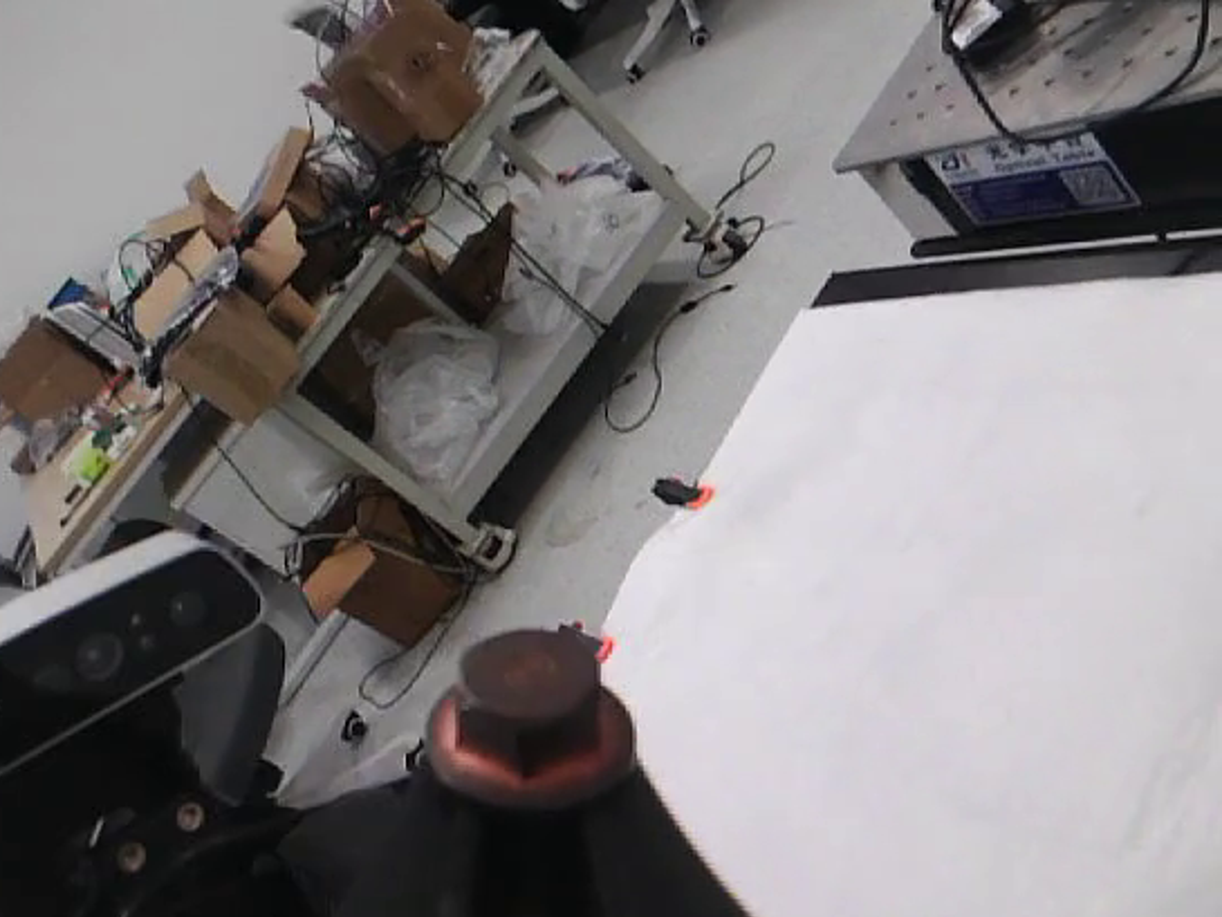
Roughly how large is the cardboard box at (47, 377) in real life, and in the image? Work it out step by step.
Physical span ≈ 26.7 cm
Edge pixels: (18, 413), (75, 343)
Apparent span = sqrt((75 - 18)^2 + (413 - 343)^2) = 90 px
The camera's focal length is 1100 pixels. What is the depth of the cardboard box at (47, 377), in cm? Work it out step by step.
Distance = focal length * physical span / apparent span = 1100 * 26.7 / 90 = 326.3 cm
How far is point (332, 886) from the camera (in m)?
0.16
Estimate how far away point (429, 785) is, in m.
0.10
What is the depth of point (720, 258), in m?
2.43
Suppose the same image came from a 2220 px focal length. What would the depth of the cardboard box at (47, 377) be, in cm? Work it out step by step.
Distance = focal length * physical span / apparent span = 2220 * 26.7 / 90 = 658.6 cm
